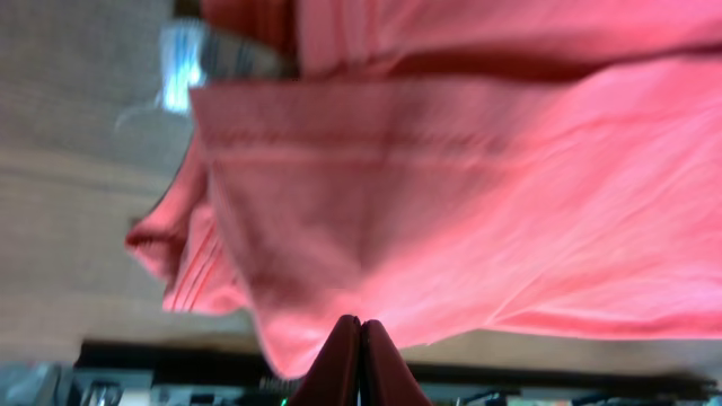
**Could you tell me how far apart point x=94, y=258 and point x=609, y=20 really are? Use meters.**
0.23 meters

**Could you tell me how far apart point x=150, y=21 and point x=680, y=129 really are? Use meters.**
0.18 meters

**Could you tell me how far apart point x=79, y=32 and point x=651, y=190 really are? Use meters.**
0.21 meters

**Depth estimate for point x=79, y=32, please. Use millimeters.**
95 millimeters

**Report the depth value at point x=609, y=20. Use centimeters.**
10 centimeters

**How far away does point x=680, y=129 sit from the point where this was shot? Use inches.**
5 inches

